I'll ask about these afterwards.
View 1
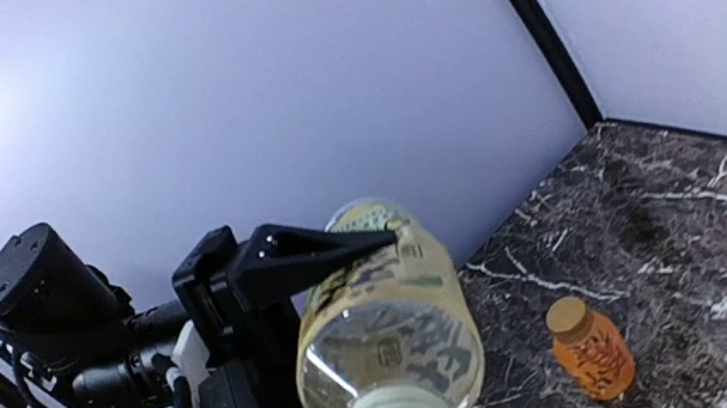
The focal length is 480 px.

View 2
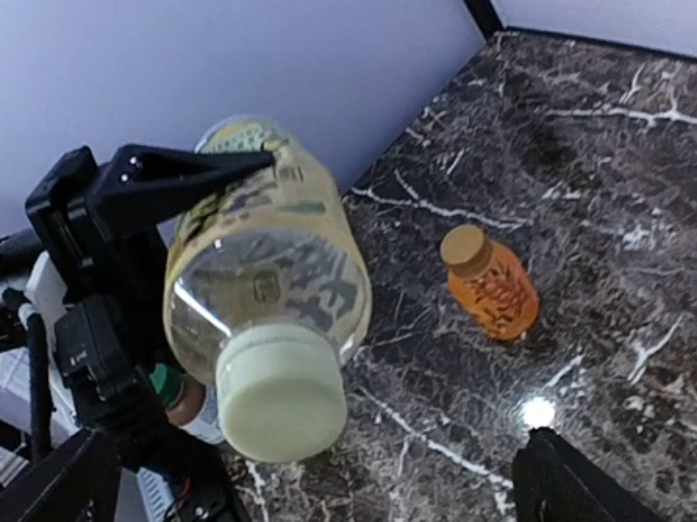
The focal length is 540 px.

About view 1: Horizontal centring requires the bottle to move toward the left.
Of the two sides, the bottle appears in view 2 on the right.
